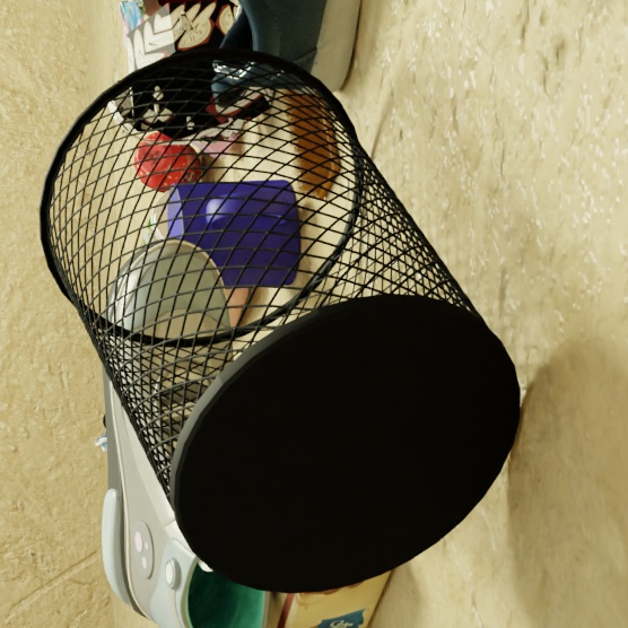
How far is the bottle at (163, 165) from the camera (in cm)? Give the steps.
Edges: (133, 162), (201, 162)
Real span ≈ 7.0 cm
Span in pixels = 201 - 133 = 68 px
Focal length ≈ 1040 px
Depth = focal length * real span / span in pixels = 1040 * 7.0 / 68 = 107.1 cm
